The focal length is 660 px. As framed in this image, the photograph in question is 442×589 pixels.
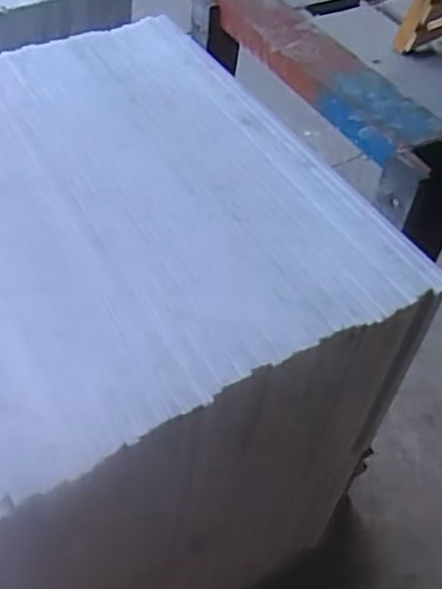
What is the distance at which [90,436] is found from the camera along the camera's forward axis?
0.528m

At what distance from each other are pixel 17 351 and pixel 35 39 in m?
0.619

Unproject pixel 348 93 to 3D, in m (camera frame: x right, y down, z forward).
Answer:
(0.142, -0.224, 0.720)

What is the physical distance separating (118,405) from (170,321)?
0.095 meters

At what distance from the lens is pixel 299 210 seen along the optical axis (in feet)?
2.331

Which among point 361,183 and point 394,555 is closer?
point 361,183

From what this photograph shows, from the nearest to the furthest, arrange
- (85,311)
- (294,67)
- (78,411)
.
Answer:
(78,411), (85,311), (294,67)

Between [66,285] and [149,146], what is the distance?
0.213 m

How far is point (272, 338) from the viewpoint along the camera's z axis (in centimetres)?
59.0

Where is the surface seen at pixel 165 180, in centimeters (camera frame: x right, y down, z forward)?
(-6.1, -12.6, 72.4)

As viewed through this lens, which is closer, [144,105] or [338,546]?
[144,105]

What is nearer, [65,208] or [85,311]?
[85,311]

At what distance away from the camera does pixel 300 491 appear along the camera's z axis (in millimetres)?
835

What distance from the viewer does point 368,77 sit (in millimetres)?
720

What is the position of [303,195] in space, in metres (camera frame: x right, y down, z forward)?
(0.091, -0.109, 0.720)

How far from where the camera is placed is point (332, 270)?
0.648 metres

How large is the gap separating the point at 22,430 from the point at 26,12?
2.351 ft

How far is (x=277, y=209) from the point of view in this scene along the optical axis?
709 millimetres

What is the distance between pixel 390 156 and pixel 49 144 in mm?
399

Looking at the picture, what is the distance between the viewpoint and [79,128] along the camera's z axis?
2.637 ft

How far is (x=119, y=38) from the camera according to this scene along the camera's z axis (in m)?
0.939

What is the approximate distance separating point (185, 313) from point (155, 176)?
19.3 cm

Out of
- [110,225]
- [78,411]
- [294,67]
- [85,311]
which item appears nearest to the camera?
[78,411]
